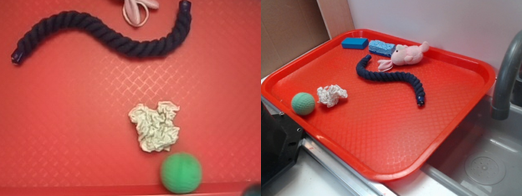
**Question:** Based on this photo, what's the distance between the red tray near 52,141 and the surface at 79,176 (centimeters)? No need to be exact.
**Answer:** 5

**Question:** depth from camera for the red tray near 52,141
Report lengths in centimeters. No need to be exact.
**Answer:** 30

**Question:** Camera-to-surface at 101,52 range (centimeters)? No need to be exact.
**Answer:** 32

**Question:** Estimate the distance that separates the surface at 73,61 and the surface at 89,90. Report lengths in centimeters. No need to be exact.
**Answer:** 4

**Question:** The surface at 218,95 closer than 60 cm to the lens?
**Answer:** yes

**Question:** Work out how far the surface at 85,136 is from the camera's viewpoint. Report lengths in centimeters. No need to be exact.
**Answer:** 30

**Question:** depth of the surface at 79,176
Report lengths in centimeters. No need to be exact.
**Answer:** 29

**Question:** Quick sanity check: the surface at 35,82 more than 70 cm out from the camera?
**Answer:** no

